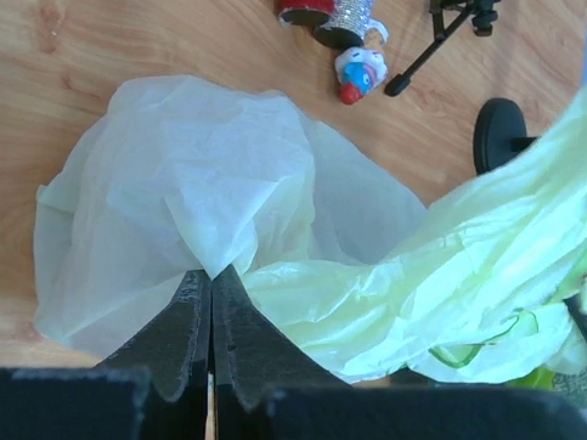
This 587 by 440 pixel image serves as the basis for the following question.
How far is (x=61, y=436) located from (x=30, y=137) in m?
0.28

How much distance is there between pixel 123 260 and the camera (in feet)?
0.49

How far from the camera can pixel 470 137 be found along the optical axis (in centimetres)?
61.8

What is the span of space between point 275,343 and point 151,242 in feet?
0.22

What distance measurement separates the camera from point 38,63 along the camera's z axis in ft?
0.87

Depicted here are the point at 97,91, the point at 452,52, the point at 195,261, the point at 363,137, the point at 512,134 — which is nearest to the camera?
the point at 195,261

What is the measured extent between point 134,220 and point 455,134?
50.4 cm

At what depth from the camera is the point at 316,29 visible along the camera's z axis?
1.335 ft

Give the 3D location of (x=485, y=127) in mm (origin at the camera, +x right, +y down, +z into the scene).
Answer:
(210, -104, 618)

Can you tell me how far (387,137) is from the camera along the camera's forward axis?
0.50m

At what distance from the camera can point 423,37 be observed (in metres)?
0.54

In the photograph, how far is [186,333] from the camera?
91mm

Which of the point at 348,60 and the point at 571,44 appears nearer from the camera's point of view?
the point at 348,60

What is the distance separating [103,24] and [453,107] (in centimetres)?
40.6

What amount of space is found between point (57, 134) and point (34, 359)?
0.415ft

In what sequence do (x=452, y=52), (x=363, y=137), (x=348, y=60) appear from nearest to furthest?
(x=348, y=60) < (x=363, y=137) < (x=452, y=52)

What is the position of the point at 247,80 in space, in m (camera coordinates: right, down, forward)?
(-0.034, -0.100, 0.375)

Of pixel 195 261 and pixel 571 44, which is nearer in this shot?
pixel 195 261

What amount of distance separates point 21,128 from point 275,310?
0.19m

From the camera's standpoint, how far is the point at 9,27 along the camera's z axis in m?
0.25

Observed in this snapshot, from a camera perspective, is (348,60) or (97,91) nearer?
(97,91)

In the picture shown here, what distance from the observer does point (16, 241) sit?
0.868 feet

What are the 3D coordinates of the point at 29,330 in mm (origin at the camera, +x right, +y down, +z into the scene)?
(-145, 61, 273)
